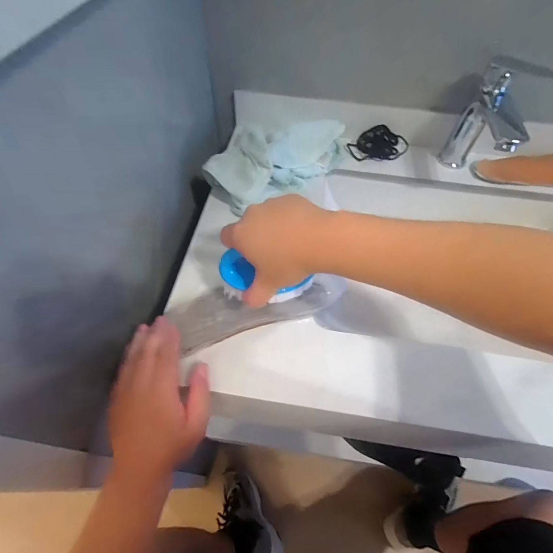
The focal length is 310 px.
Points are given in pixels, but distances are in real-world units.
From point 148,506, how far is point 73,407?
0.464 feet

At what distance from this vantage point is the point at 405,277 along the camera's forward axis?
261 millimetres

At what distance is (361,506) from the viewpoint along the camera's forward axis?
0.942 meters

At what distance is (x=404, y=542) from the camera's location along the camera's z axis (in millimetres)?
885

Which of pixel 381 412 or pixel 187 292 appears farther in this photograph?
pixel 187 292

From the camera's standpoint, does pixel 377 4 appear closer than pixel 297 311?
No

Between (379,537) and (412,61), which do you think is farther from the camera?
(379,537)

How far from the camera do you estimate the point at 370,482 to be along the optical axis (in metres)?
0.957

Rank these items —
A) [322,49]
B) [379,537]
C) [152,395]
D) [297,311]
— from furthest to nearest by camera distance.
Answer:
1. [379,537]
2. [322,49]
3. [297,311]
4. [152,395]

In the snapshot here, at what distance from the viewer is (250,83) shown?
28.96 inches

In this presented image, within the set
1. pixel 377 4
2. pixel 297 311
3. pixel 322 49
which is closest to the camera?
pixel 297 311

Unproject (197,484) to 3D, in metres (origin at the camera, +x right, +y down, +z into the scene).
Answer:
(-0.214, 0.567, 0.855)

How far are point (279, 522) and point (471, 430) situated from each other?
861mm

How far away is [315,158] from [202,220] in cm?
20.7

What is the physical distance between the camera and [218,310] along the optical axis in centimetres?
37.7

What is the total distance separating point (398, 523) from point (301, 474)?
0.978ft

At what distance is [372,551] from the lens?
0.895 metres

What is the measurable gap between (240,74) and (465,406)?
0.773m

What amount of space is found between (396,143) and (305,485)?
98.7 cm

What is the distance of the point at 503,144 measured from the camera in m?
0.405

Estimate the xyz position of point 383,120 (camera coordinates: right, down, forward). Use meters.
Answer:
(0.193, -0.283, 0.568)

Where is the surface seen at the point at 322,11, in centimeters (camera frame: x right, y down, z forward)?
(9.2, -53.7, 63.6)

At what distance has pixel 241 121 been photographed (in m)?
0.578
